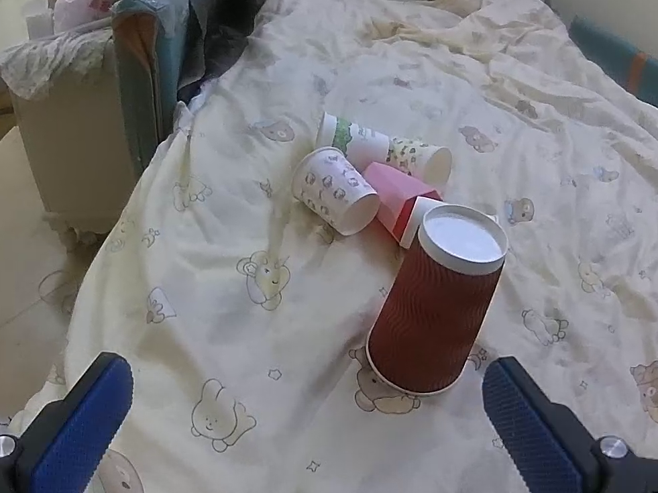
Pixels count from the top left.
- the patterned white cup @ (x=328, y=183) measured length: 0.091 meters
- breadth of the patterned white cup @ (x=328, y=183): 0.058 meters
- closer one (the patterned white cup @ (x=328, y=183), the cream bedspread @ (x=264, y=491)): the cream bedspread
